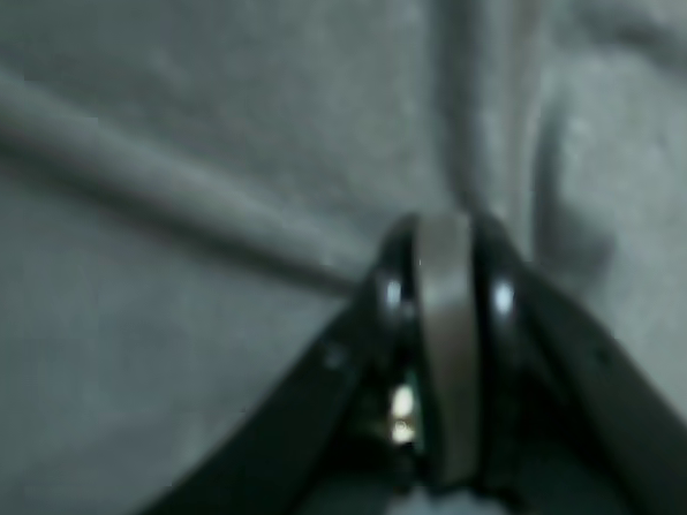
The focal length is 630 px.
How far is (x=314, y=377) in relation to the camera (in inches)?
3.15

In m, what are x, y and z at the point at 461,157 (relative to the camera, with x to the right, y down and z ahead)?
(0.023, -0.019, 0.120)

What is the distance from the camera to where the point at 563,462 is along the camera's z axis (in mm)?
73

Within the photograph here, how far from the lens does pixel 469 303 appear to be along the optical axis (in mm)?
91

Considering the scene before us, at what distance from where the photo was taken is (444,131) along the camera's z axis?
4.77 inches

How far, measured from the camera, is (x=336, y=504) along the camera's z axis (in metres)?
0.071

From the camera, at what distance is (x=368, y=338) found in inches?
3.43

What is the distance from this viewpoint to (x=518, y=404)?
0.086m

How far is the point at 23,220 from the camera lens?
0.394 feet

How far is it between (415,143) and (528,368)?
0.055 metres

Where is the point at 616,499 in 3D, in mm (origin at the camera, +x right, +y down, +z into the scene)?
(27, 24, 58)

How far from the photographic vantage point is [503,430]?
0.296 feet

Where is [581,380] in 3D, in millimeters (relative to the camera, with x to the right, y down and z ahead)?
(28, 15, 71)
